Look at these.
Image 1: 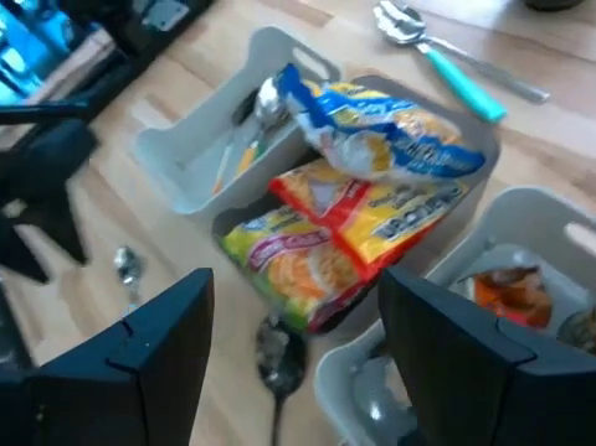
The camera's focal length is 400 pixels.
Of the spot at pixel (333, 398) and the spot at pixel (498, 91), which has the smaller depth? The spot at pixel (333, 398)
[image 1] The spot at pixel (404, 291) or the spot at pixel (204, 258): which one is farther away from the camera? The spot at pixel (204, 258)
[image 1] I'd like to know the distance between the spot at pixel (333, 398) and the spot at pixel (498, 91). Roughly 31.8 centimetres
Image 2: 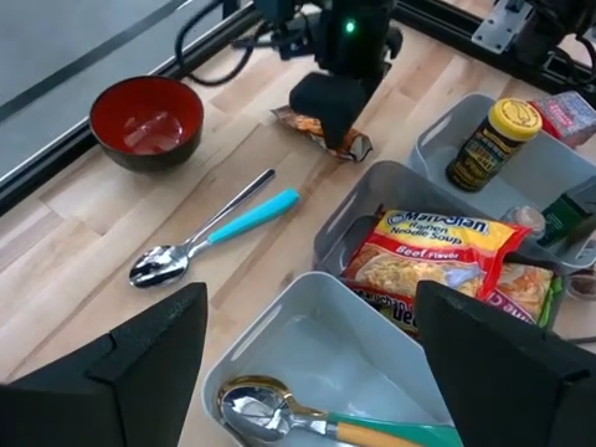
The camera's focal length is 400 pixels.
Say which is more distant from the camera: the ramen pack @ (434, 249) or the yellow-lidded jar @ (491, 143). The yellow-lidded jar
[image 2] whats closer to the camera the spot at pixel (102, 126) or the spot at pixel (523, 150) The spot at pixel (102, 126)
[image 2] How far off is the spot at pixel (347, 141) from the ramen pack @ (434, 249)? Roughly 19.4 centimetres
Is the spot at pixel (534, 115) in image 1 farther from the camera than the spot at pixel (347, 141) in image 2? Nope
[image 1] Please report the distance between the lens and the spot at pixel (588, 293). Roughly 29.7 centimetres
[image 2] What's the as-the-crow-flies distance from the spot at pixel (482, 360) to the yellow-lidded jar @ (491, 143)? Roughly 40.0 centimetres
